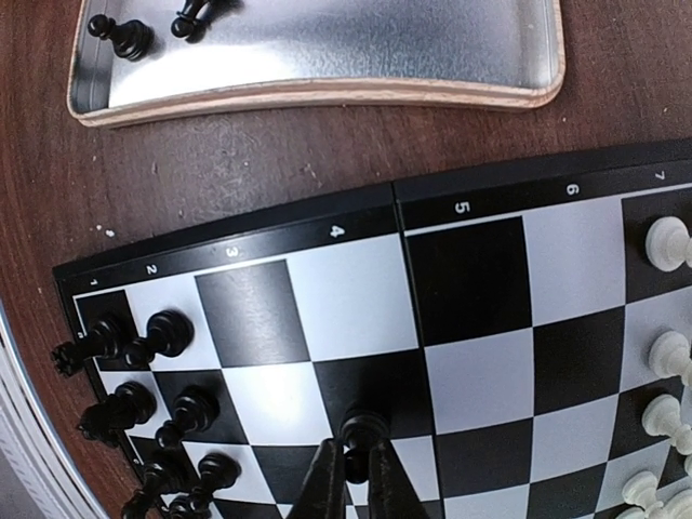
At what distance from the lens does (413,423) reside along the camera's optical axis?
104 mm

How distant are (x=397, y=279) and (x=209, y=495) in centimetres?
10.0

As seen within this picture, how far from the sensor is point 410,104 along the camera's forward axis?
0.324 feet

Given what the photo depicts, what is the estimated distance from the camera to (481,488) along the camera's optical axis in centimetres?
10.6

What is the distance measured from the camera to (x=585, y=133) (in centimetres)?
9.5

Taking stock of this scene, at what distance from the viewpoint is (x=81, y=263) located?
0.114 m

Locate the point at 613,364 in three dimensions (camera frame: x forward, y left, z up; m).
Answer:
(0.091, -0.082, -0.034)

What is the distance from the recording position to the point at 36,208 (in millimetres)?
132

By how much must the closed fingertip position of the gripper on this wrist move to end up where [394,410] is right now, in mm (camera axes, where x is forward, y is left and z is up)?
(12, -11, 8)

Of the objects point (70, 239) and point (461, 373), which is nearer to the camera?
point (461, 373)

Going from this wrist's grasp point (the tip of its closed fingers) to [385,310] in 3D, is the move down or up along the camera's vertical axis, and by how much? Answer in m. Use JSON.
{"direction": "up", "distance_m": 0.040}

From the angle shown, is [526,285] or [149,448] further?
[149,448]

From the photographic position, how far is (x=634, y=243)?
0.276 ft

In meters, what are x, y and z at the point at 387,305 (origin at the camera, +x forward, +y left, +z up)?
(0.098, -0.010, -0.013)

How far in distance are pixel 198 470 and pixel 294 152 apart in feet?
0.420

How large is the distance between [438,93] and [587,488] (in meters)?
0.149

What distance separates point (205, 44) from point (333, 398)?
0.410 feet

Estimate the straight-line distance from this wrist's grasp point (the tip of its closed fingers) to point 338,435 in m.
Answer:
0.010

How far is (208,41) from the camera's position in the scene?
4.15 inches

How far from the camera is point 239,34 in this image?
104 millimetres

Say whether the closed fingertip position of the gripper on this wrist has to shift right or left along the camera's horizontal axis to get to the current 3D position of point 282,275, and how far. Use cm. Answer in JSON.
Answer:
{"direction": "left", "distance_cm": 2.1}

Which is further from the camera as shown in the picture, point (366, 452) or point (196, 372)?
point (196, 372)

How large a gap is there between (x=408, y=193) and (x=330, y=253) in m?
0.026

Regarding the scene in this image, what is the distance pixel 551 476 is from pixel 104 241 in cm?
19.5

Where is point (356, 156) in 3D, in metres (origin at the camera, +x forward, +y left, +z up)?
(0.108, -0.001, 0.030)
